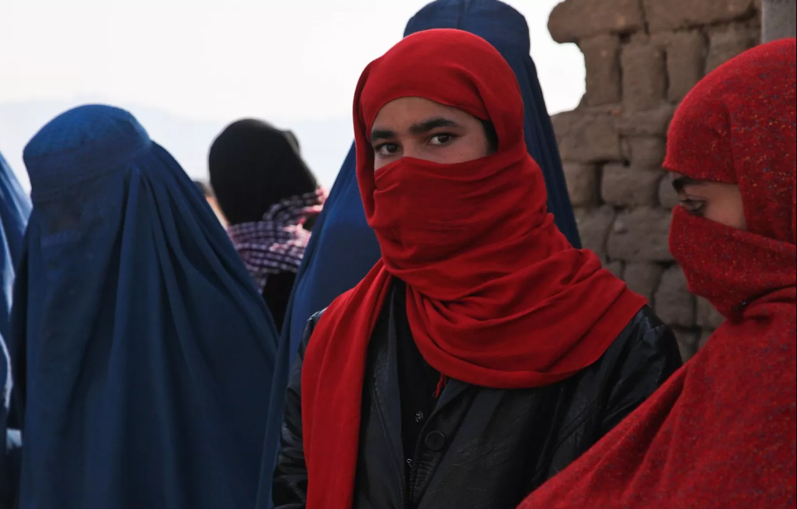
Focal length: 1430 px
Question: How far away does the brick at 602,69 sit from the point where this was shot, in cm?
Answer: 393

